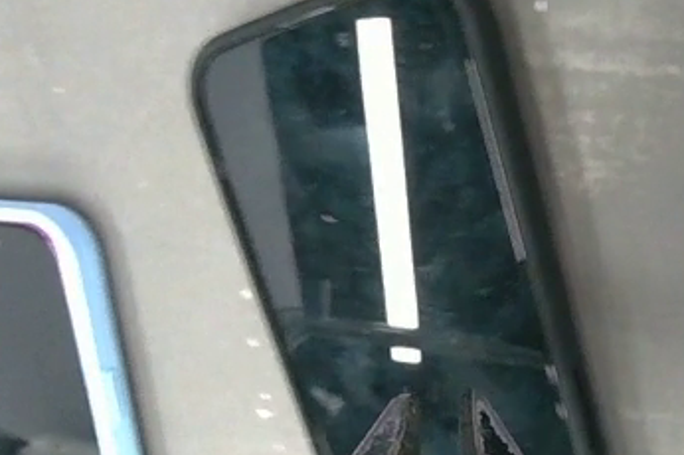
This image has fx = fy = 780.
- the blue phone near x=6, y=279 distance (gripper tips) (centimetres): 15.4
